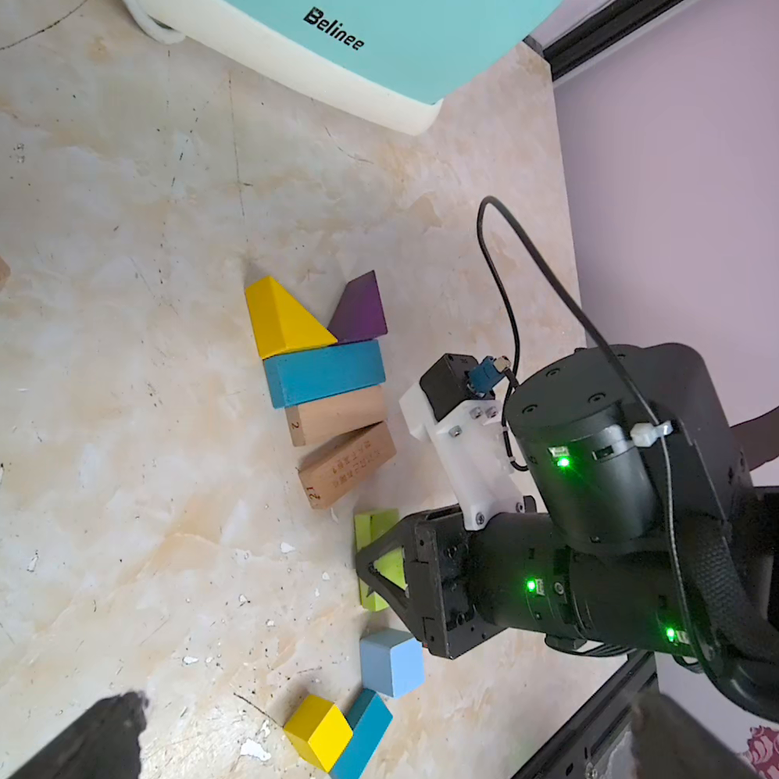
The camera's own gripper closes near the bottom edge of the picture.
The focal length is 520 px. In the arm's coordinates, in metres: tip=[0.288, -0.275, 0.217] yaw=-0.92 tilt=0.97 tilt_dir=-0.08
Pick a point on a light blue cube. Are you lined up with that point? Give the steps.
Light blue cube: at (389, 650)
Going straight down, the gripper lands at: (65, 617)
Gap right in the image ≈ 0.183 m
Gap up in the image ≈ -0.034 m
Image right, in the arm's axes = (cos(yaw), sin(yaw)) = (cos(-0.92), sin(-0.92)) = (0.606, -0.796)
Image up, in the arm's axes = (-sin(yaw), cos(yaw)) = (0.796, 0.606)
Move = gap right × image right + gap up × image up = 0.183 × (0.606, -0.796) + (-0.034) × (0.796, 0.606) = (0.084, -0.166) m
Target = tip + move = (0.288, -0.275) + (0.084, -0.166) = (0.372, -0.441) m
Length of the move = √(0.084² + (-0.166)²) = 0.186 m
Lined up (within 0.02 m)? 0.186 ≥ 0.02, so no
